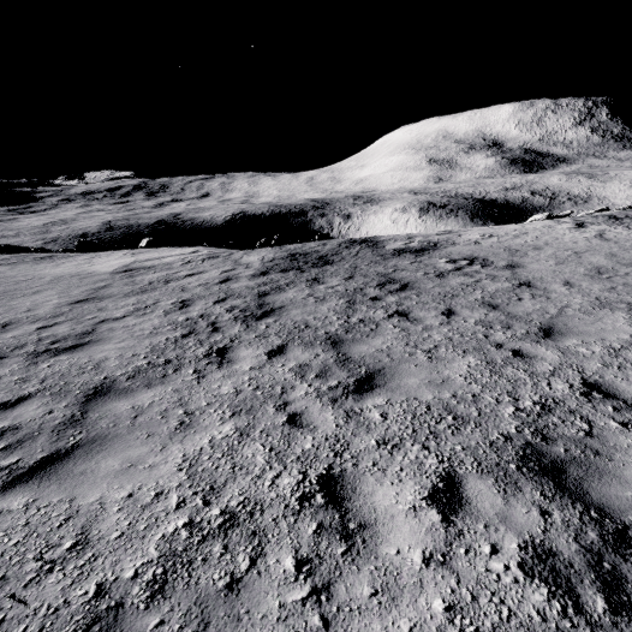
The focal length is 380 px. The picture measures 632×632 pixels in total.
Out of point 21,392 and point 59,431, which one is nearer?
point 59,431

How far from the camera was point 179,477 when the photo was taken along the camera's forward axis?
3.74 meters

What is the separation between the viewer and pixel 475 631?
2294mm

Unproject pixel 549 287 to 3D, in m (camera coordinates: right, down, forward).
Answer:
(5.94, -0.68, 10.31)

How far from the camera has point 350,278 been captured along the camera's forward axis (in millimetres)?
12279

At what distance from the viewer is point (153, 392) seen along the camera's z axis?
18.4 ft

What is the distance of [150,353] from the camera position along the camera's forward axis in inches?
279

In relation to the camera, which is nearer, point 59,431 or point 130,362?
point 59,431

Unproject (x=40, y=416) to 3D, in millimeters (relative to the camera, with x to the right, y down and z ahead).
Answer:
(-3714, 1352, 4867)

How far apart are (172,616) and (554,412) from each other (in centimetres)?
469

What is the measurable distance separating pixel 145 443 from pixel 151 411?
0.80 m

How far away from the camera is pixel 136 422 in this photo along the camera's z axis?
4.79 meters

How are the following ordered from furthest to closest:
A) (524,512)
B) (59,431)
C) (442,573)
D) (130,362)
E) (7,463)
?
(130,362) → (59,431) → (7,463) → (524,512) → (442,573)

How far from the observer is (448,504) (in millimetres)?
3330

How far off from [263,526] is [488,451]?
2.47 m

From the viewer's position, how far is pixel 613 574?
2702 millimetres

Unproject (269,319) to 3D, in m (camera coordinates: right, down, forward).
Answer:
(-1.09, 0.09, 8.82)

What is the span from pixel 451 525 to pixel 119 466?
3310 mm

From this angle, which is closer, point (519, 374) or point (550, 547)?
point (550, 547)

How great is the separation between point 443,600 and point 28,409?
552 cm

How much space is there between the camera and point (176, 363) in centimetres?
665

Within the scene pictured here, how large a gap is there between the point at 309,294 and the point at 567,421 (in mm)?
6983

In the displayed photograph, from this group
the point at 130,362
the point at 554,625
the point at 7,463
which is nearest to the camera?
the point at 554,625
